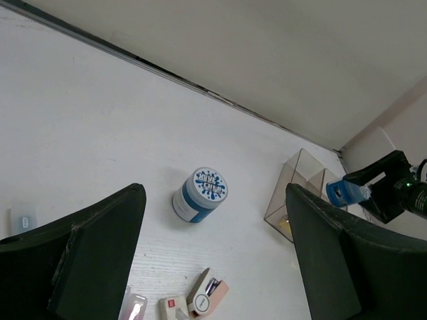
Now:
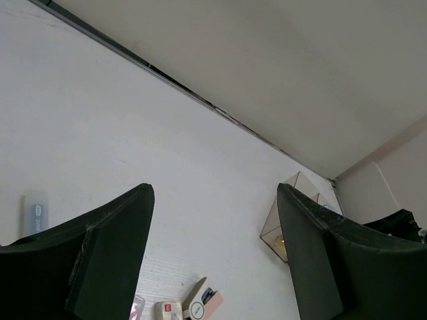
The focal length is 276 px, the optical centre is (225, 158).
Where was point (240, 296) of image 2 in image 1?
[248, 282]
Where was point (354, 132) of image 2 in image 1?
[356, 99]
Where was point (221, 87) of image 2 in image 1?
[210, 69]
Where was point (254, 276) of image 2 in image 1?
[261, 259]
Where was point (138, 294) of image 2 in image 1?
[138, 293]
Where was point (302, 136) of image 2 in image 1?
[301, 109]
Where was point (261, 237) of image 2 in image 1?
[265, 219]
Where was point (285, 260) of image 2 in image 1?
[292, 240]
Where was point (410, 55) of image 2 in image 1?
[409, 8]
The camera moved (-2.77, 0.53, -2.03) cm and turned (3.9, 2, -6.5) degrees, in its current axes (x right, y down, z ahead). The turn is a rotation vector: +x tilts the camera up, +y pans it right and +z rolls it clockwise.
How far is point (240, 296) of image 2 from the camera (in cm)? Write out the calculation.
Match in image 1: (248, 282)
Lens distortion: small
With the camera's turn undone = (248, 282) rotated by (-3.9, -2, 6.5) degrees = (223, 306)
Parallax in x = 223 − 240 = -17 px
Pixels from centre = 223 − 225 = -2 px
Depth = (focal length × move right − pixels from centre × move ahead) ÷ parallax = (276 × (-2.77) − (-2) × (-2.03)) ÷ (-17) = (-764.52 − 4.06) ÷ (-17) = -768.58 ÷ (-17) = 45.2 cm
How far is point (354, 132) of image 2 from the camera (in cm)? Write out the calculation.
Match in image 1: (356, 99)
Lens distortion: small
With the camera's turn undone = (356, 99) rotated by (-3.9, -2, 6.5) degrees = (348, 133)
Parallax in x = 348 − 354 = -6 px, too small to triangulate
Depth ≈ 85.5 cm
